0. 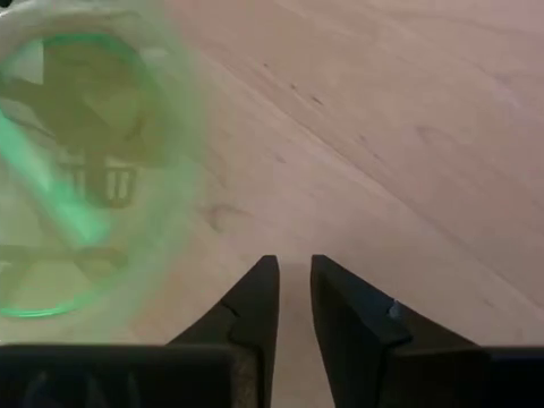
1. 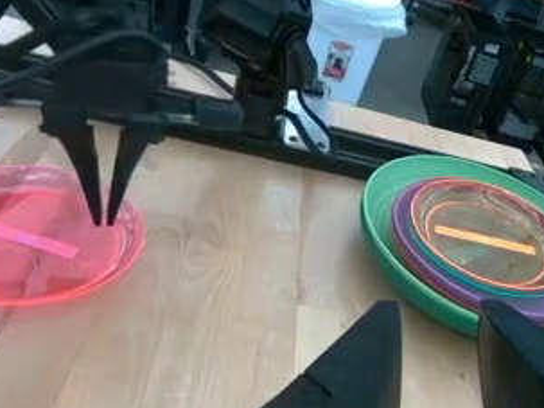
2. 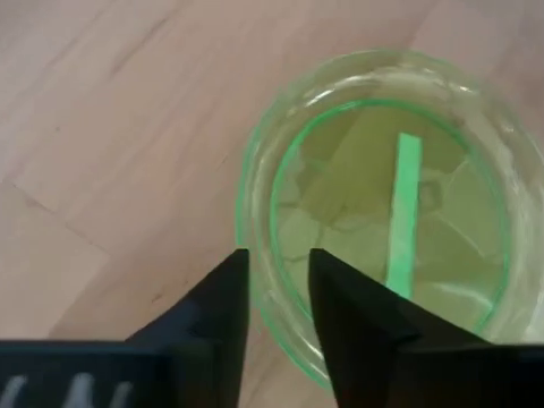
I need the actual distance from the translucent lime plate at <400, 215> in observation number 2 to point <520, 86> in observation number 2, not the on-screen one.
About 11.1 cm

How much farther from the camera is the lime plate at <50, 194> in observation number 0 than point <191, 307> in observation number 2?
7.9 cm

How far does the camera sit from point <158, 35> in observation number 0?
About 15.0 cm

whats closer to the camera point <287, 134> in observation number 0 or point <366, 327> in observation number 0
Point <366, 327> in observation number 0

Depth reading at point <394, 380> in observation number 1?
About 7.9 cm

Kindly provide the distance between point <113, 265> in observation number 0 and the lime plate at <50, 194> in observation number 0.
About 4.4 cm

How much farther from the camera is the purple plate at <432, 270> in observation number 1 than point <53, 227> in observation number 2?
32.6 cm

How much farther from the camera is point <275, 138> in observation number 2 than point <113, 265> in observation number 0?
2.4 cm

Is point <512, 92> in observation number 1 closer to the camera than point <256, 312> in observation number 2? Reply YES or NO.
NO

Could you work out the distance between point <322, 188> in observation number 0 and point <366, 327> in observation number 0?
About 6.2 cm

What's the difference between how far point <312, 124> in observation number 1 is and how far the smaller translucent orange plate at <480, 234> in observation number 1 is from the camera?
About 12.8 cm

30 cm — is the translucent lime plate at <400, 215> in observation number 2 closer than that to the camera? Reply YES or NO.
YES

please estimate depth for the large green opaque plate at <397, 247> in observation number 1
About 47.8 cm

